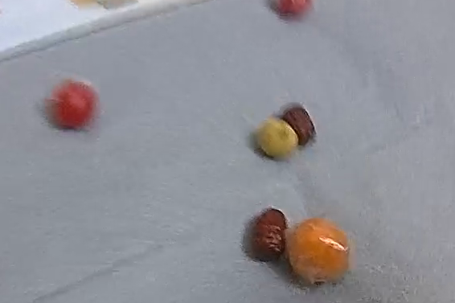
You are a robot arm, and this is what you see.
Query: Which way must the small orange located at (x=317, y=247) move to be centred horizontally in the photo, right or left? Answer in JSON.
Result: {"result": "left"}
Query: From this view, does the small orange located at (x=317, y=247) appear narrower than 6.2 cm? Answer in JSON.
Result: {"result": true}
